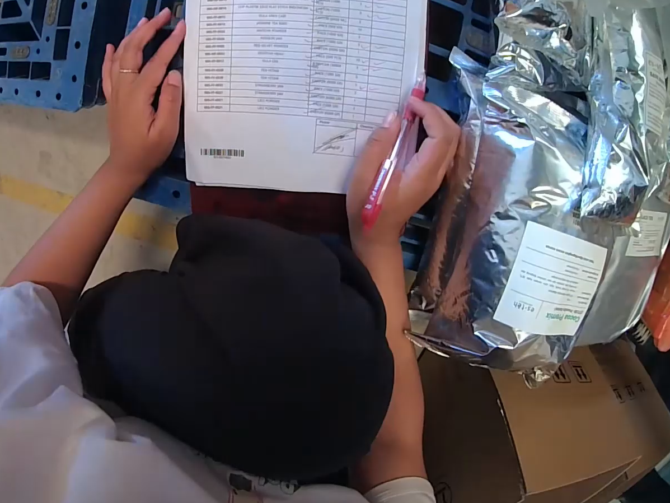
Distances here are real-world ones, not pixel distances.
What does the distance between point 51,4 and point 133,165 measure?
9.71 inches

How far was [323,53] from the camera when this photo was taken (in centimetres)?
26.3

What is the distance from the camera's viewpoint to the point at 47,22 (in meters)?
0.220

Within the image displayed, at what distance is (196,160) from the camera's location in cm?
30.4

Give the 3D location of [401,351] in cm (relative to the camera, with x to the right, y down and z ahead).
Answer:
(6.5, 9.4, 31.3)

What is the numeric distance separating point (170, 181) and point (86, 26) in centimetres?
20.6

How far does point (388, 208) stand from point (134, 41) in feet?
0.862

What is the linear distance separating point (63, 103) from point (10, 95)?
0.353ft

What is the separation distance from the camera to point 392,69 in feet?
0.893

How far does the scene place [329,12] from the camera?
0.802ft

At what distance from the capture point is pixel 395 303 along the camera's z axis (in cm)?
31.7

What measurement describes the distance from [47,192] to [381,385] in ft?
2.137

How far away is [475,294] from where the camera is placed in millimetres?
268

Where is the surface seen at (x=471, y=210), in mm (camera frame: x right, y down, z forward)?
(115, -31, 271)

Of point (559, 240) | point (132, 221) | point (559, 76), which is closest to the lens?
point (559, 240)

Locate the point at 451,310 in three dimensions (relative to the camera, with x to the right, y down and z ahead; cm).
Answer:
(10.5, 5.3, 29.4)

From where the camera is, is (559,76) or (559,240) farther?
(559,76)

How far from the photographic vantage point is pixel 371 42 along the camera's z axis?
0.260 metres

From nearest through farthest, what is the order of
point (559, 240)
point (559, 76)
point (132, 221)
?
point (559, 240), point (559, 76), point (132, 221)

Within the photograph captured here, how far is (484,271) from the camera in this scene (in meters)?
0.258

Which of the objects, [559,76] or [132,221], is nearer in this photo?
[559,76]

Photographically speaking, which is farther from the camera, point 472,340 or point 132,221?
point 132,221

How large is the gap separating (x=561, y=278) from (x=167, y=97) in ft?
1.162
